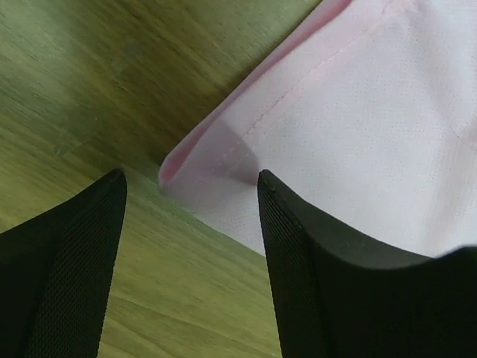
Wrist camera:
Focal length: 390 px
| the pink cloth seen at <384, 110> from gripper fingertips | 3.2 inches |
